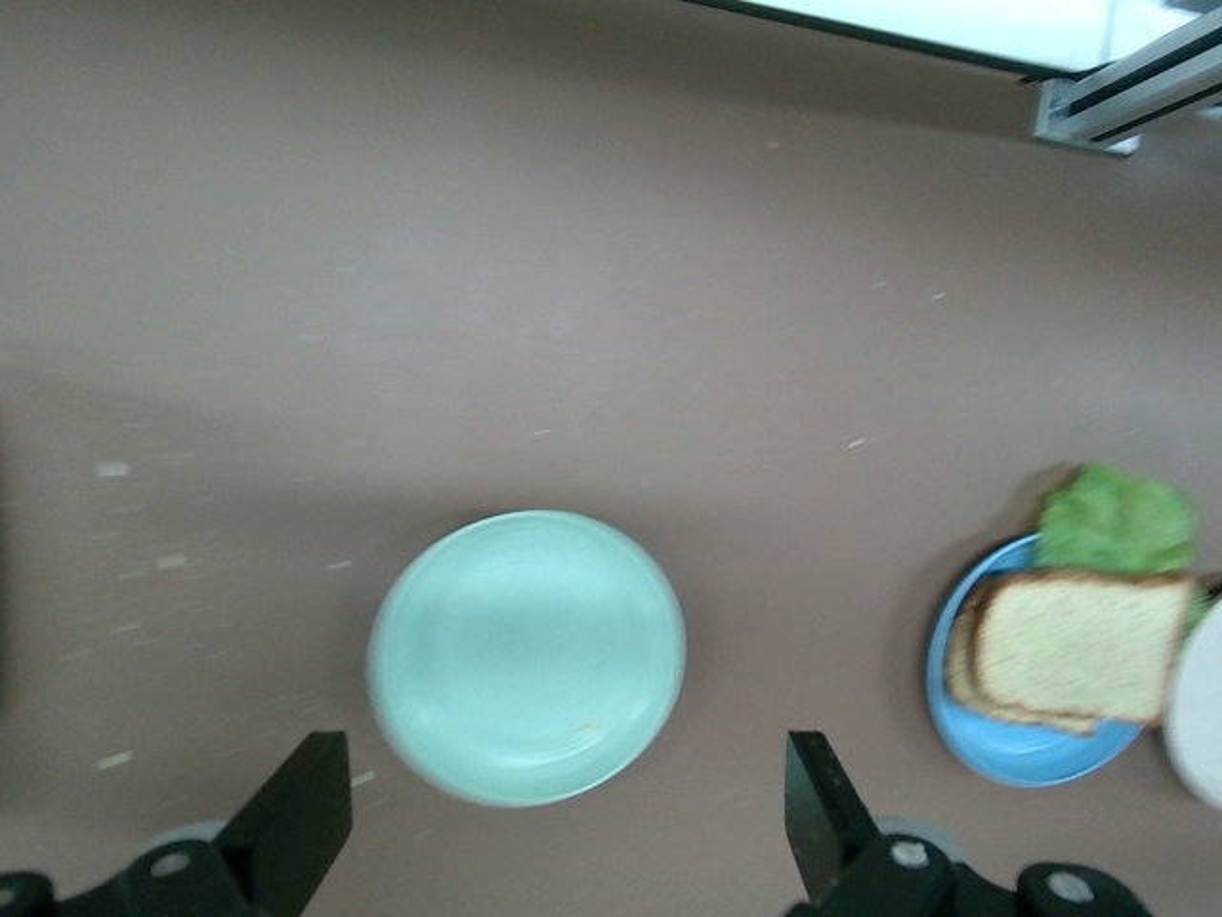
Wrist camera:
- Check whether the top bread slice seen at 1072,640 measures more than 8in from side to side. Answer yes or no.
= No
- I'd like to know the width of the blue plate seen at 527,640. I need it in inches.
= 8.1
